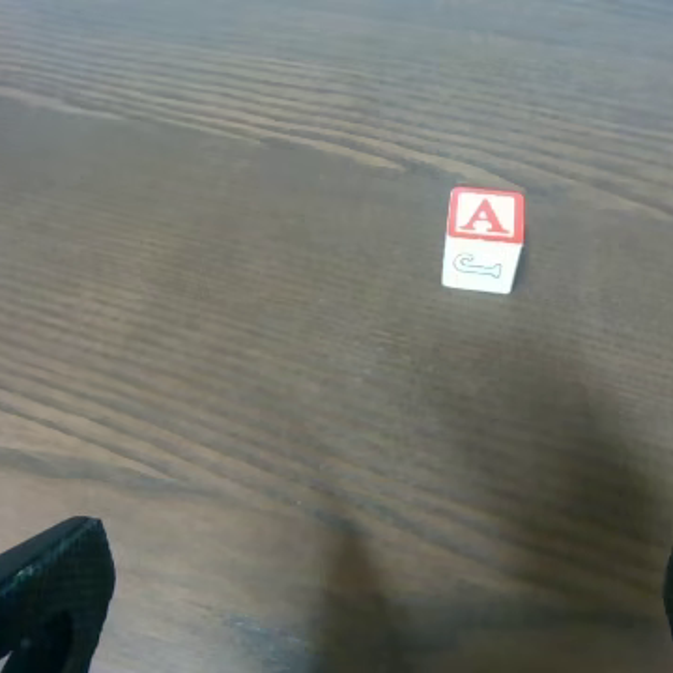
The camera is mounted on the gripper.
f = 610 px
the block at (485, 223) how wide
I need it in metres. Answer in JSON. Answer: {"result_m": 0.029}
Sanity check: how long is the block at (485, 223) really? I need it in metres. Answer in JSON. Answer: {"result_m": 0.042}
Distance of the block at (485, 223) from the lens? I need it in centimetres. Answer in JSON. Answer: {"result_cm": 24.0}
